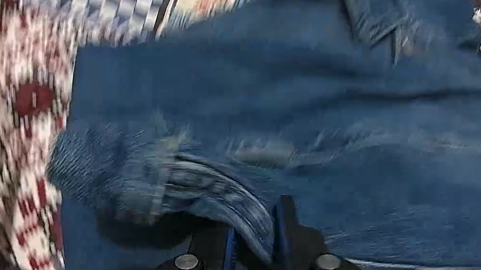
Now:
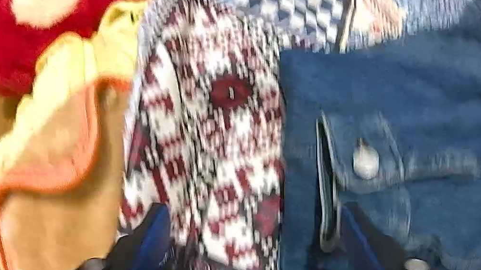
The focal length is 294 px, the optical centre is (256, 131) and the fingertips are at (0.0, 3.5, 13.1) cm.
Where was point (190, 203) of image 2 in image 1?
out of view
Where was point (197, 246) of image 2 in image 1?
[8, 258]
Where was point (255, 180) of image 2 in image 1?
[50, 189]
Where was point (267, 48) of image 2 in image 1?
[75, 47]
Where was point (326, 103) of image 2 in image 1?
[107, 101]
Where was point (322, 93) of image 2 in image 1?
[105, 91]
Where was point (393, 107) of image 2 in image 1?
[186, 95]
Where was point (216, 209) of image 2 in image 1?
[21, 220]
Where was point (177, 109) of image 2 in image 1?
out of view
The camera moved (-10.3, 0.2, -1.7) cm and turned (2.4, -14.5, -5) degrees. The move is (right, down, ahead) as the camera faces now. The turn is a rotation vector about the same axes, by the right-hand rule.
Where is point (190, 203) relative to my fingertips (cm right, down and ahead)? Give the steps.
Same point in image 1: out of view, so can't triangulate
Depth ~ 19.2 cm
Right of the camera ~ -4.5 cm
Down from the camera ~ 4.9 cm
Offset = (right, down, depth) - fingertips = (-4.5, 4.9, 19.2) - (0.0, 3.5, 13.1) = (-4.5, 1.4, 6.1) cm
Between the fingers? no
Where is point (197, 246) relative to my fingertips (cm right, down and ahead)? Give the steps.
Same point in image 1: (8, 258)
Lens distortion: too large to triangulate
Depth ~ 19.1 cm
Right of the camera ~ -4.1 cm
Down from the camera ~ 8.0 cm
Offset = (right, down, depth) - fingertips = (-4.1, 8.0, 19.1) - (0.0, 3.5, 13.1) = (-4.1, 4.5, 6.0) cm
Between the fingers? no
